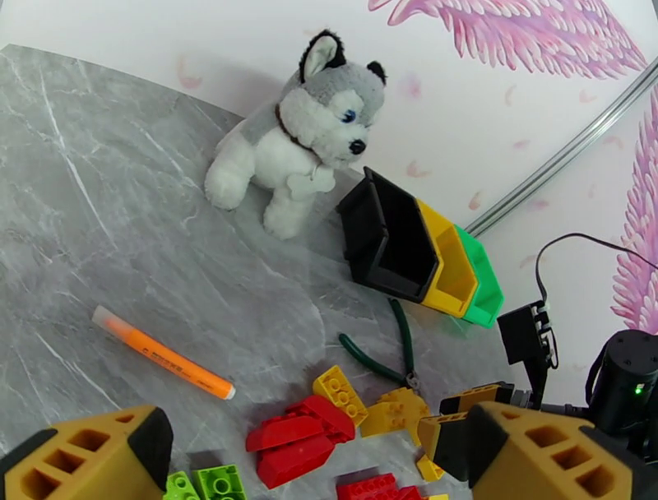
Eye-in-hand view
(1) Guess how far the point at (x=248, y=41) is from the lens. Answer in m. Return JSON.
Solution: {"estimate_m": 0.421}
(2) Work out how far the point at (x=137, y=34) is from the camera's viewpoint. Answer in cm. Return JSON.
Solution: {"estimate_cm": 36.0}
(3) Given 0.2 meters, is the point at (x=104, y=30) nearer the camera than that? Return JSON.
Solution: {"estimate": false}
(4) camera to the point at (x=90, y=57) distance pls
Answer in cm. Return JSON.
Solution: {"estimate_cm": 35.8}
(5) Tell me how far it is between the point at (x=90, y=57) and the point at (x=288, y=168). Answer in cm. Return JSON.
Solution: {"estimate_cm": 37.9}
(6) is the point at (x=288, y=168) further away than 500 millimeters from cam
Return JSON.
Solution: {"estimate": false}
